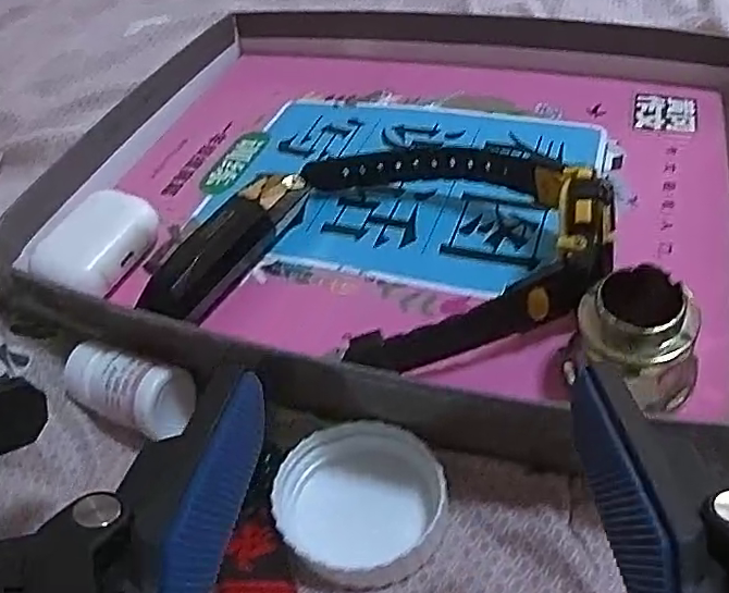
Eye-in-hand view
Operator: Would you say the spot at (x=49, y=318) lies more than 17 centimeters from where the camera is?
Robot: yes
Operator: What's the range from the camera to the spot at (x=668, y=252) in centimeters?
Robot: 22.9 centimeters
Operator: depth from camera for the spot at (x=246, y=332)
Use centimeters.
Robot: 24.0 centimeters
Operator: How far back from the lens is the spot at (x=217, y=111) in centimeters?
Robot: 35.3 centimeters
Operator: depth from camera for the spot at (x=25, y=319)
Use centimeters.
Robot: 27.0 centimeters
Operator: The spot at (x=414, y=349) is how far from the camera in centimeters?
Robot: 20.0 centimeters
Operator: From where this photo was taken, how far away is the spot at (x=93, y=532) in centimeters?
Robot: 7.8 centimeters
